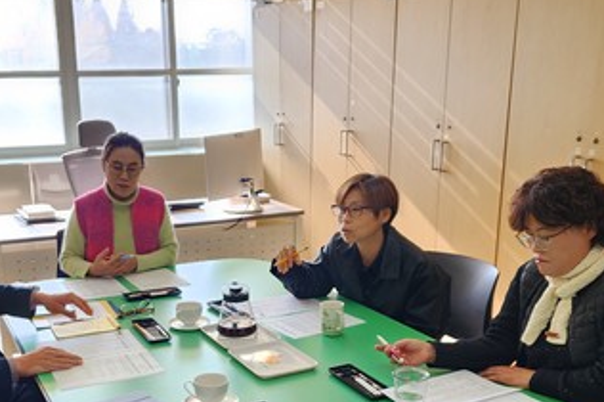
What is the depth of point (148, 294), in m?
2.898
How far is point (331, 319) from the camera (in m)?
2.436
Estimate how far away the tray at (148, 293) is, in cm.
290.8
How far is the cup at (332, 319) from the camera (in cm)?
247.6
